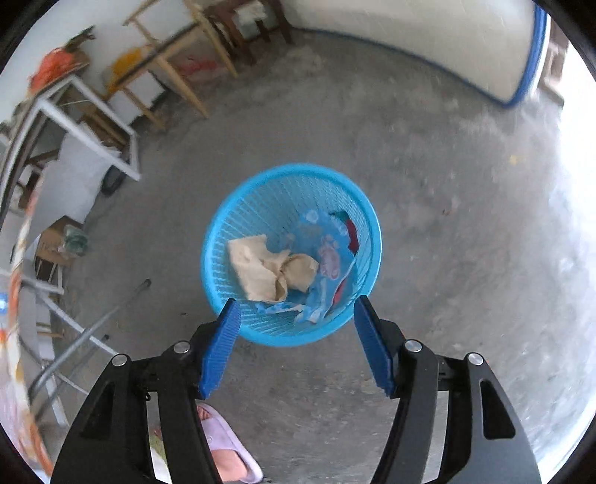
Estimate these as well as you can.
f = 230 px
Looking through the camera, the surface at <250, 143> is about 26.9 in away.
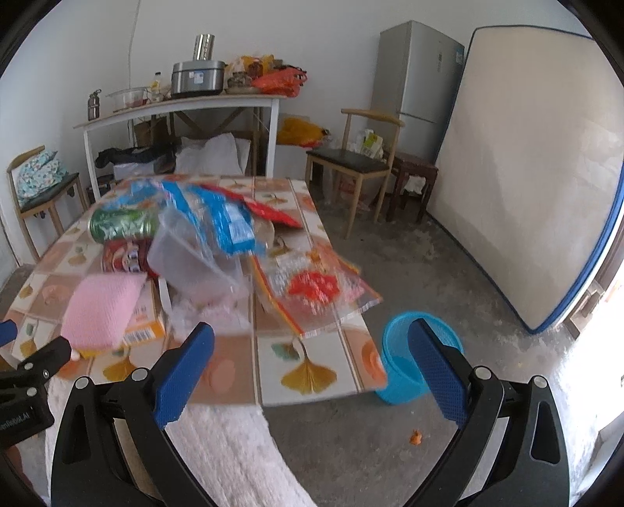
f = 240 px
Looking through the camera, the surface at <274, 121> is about 37.3 in away.
